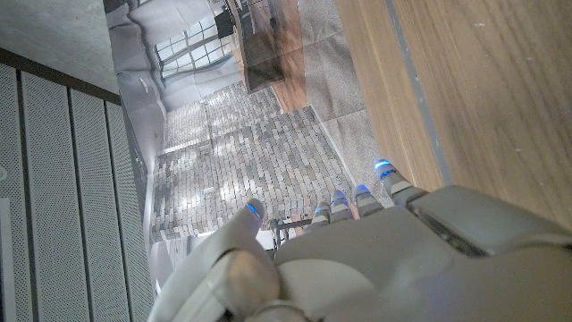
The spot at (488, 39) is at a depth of 13.3 centimetres.
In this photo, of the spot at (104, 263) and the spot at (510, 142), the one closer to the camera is the spot at (510, 142).
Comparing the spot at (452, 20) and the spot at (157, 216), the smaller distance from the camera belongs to the spot at (452, 20).
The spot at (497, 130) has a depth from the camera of 14.4 centimetres.
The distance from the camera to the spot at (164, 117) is 70.9 centimetres.
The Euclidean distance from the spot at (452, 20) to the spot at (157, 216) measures 84.7 centimetres.
